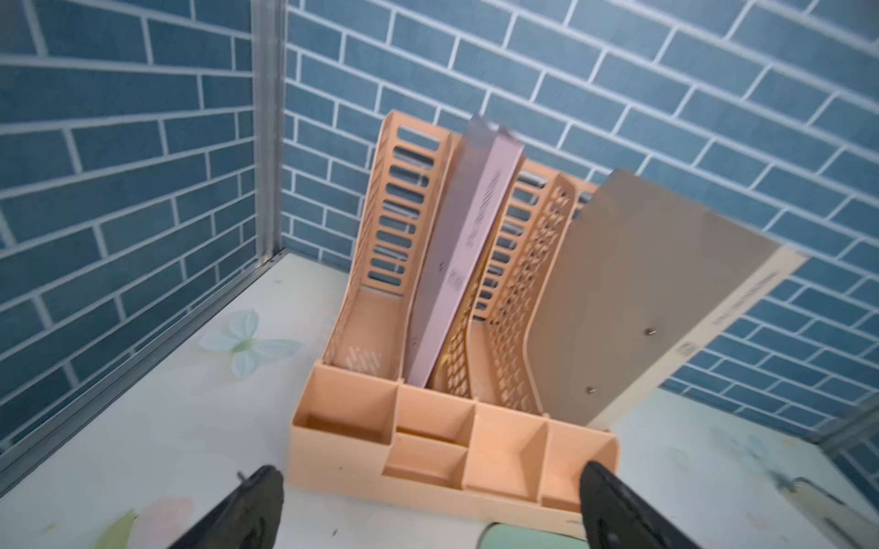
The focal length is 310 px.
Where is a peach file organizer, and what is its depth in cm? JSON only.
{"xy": [389, 441], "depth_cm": 26.8}
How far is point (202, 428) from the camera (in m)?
0.305
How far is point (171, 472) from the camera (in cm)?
27.0
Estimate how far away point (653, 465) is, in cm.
43.6
